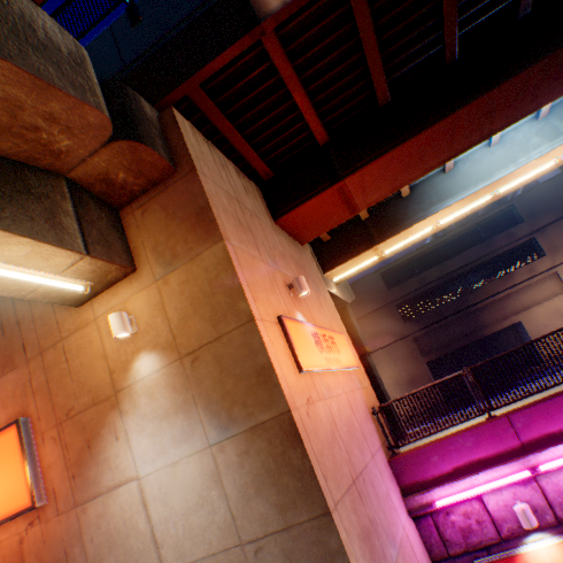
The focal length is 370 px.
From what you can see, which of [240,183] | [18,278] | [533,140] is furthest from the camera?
[533,140]

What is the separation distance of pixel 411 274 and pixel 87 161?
27500mm

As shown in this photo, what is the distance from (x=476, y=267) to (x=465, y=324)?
471 centimetres

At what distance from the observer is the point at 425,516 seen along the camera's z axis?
774 centimetres

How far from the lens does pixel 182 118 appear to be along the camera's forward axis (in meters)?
7.66

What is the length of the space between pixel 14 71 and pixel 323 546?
6924 millimetres

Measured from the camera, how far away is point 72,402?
7.07 m

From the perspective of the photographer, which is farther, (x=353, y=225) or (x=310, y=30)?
(x=353, y=225)

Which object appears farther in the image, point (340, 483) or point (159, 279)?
point (159, 279)

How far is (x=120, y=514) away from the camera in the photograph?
6.15 metres

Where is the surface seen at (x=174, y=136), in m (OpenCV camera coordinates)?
(-1.95, -2.65, 7.34)

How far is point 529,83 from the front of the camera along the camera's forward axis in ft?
28.7

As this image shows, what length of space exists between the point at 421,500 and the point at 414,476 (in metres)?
0.53

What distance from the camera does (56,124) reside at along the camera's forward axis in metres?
5.64

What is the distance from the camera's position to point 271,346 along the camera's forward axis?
5.86 meters

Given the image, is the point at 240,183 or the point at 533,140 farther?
the point at 533,140

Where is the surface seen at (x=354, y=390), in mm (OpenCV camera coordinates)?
(1866, 2769, 8972)

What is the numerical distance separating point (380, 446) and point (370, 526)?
309 cm

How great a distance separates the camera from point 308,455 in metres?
5.04

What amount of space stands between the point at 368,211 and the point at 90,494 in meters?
12.7

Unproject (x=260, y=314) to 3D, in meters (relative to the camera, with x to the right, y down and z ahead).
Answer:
(-0.33, 0.56, 6.12)

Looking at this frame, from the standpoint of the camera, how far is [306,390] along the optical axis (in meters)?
6.19

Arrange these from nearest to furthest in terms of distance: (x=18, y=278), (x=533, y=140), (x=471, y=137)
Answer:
1. (x=18, y=278)
2. (x=471, y=137)
3. (x=533, y=140)
